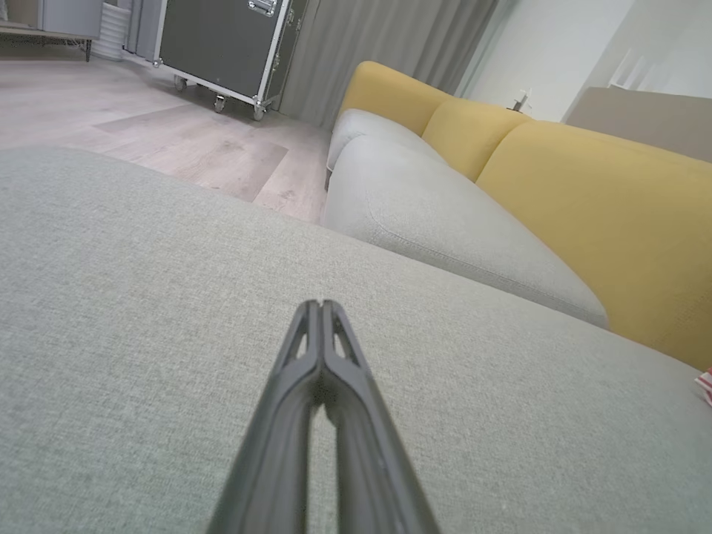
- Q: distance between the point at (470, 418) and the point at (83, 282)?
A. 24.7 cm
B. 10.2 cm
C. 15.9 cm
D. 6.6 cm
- A. 24.7 cm
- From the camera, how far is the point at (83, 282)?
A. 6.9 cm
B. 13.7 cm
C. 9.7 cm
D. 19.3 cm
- D. 19.3 cm
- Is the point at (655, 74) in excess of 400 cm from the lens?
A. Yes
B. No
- B. No
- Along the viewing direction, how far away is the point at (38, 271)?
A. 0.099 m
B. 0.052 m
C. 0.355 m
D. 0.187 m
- D. 0.187 m
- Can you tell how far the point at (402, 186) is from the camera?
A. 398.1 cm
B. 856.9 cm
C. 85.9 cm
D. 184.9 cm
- C. 85.9 cm
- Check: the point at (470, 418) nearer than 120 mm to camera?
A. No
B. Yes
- A. No
